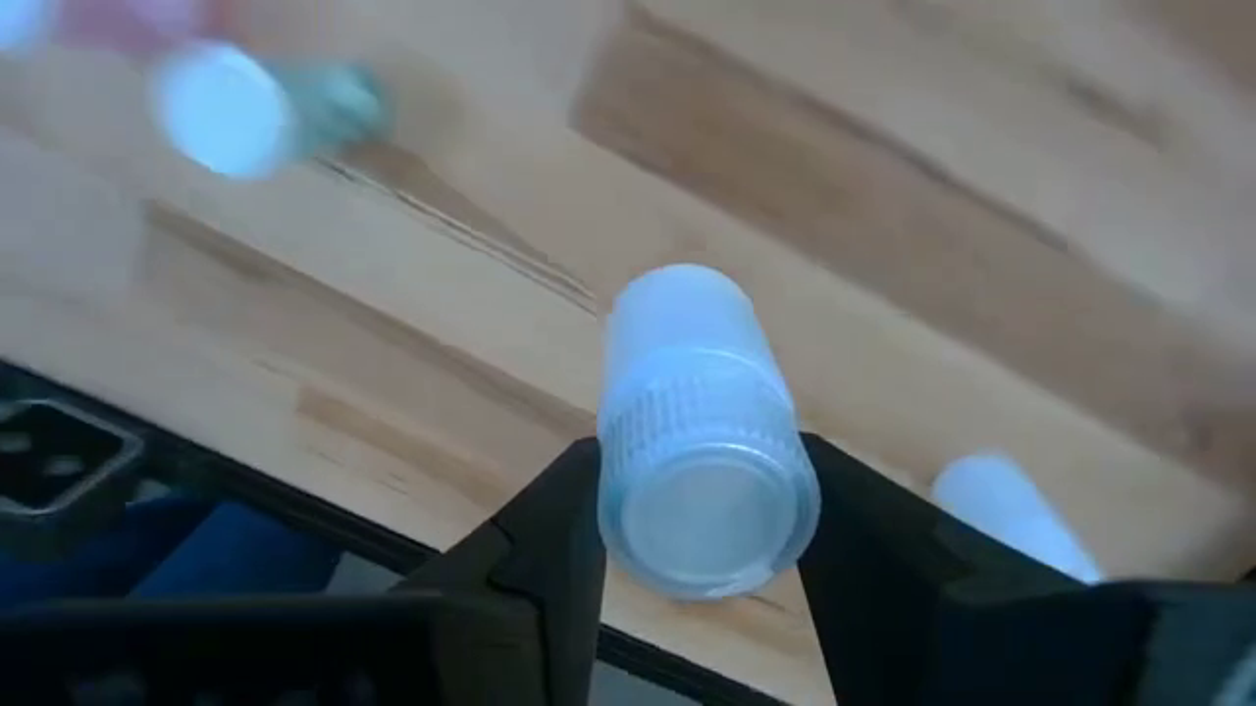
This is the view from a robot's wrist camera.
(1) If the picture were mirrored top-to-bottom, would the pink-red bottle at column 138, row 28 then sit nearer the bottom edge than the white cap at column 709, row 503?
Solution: yes
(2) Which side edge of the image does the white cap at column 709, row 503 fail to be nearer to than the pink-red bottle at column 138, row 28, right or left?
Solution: left
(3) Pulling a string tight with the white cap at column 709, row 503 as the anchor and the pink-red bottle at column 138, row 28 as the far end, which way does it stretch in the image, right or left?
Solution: left
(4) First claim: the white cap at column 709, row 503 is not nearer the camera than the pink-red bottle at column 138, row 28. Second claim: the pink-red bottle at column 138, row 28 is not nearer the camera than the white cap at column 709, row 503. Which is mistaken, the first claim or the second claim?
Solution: the first claim
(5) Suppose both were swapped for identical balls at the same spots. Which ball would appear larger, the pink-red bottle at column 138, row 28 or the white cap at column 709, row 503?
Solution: the white cap
